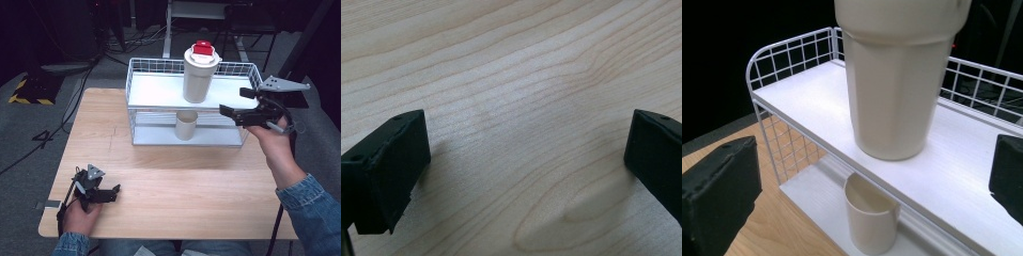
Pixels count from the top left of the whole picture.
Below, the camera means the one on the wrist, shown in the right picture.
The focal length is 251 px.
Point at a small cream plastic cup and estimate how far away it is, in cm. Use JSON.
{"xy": [870, 222], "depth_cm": 28.3}
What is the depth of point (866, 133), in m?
0.211
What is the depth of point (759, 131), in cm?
59.2
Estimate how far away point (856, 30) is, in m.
0.159
